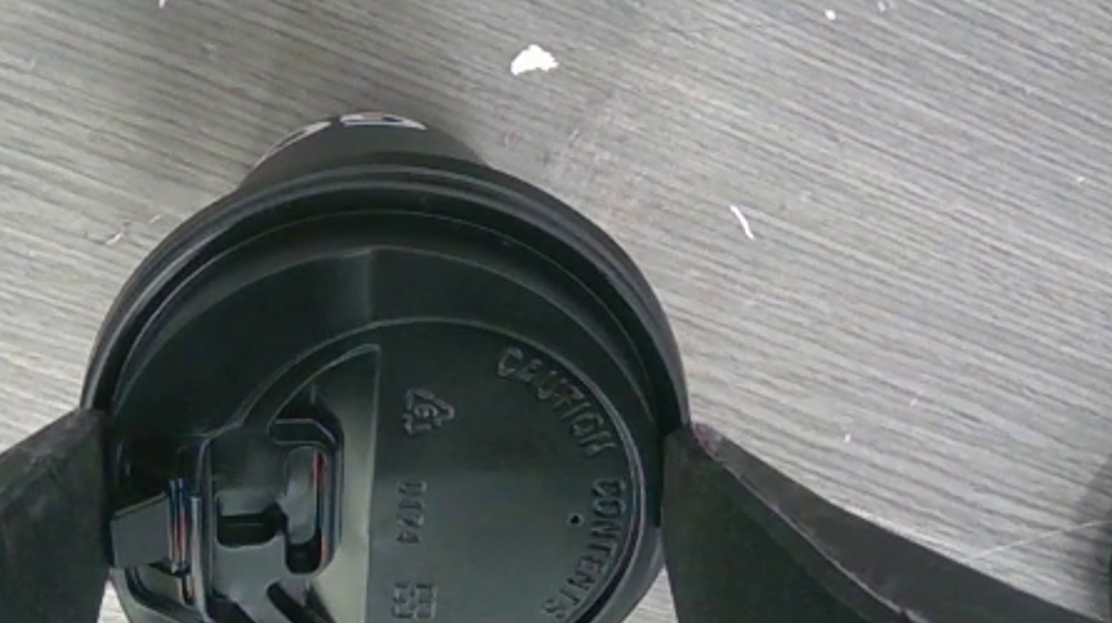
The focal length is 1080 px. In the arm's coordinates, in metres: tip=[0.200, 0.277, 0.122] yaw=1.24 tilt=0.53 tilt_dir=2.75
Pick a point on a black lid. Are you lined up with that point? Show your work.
Black lid: pixel (387, 389)
Spot straight below the gripper: (386, 445)
Gap right in the image ≈ 0.001 m
Gap up in the image ≈ 0.011 m
Image right, in the arm's axes = (cos(yaw), sin(yaw)) = (cos(1.24), sin(1.24)) = (0.325, 0.946)
Image up, in the arm's axes = (-sin(yaw), cos(yaw)) = (-0.946, 0.325)
Move = gap right × image right + gap up × image up = 0.001 × (0.325, 0.946) + 0.011 × (-0.946, 0.325) = (-0.010, 0.005) m
Goal = tip + move = (0.200, 0.277) + (-0.010, 0.005) = (0.190, 0.282) m
Distance to move = √((-0.010)² + 0.005²) = 0.011 m
Lined up (within 0.02 m)? 0.011 < 0.02, so yes
